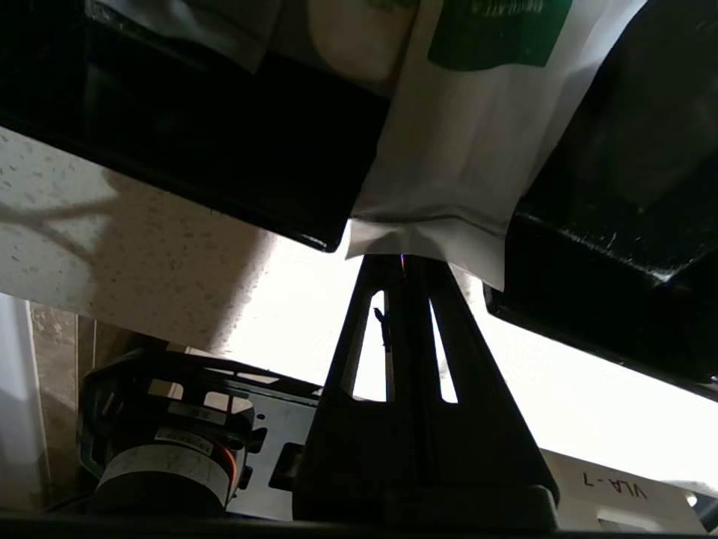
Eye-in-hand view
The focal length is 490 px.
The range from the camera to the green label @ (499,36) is 10.9 centimetres.
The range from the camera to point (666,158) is 14.4 centimetres.
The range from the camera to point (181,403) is 34.4 centimetres.
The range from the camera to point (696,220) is 15.7 centimetres.
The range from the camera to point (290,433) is 37.0 centimetres.
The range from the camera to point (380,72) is 13.2 centimetres.
